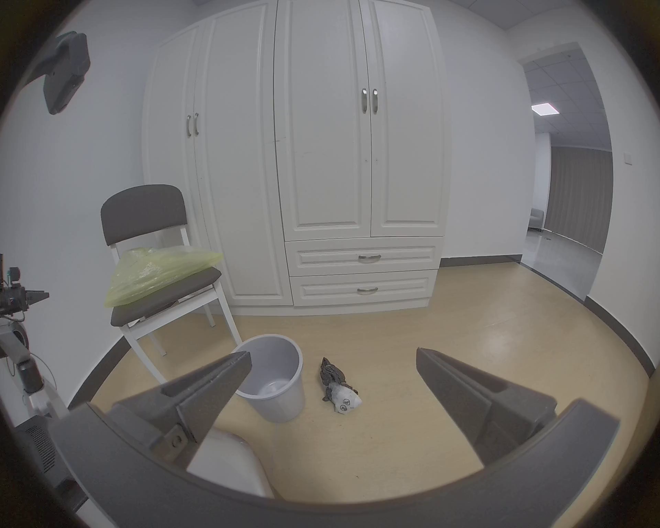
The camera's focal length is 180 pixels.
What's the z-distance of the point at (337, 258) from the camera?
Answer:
around 84.9 centimeters
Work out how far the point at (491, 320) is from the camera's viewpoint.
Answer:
around 80.7 centimeters
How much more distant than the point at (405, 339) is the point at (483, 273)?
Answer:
around 54.1 centimeters
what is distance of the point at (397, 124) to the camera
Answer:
around 60.9 centimeters
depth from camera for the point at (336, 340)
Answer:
around 82.2 centimeters
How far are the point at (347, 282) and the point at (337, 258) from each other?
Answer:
around 14.1 centimeters
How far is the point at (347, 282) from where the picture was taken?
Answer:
around 90.4 centimeters
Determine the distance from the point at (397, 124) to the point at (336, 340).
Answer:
around 101.4 centimeters
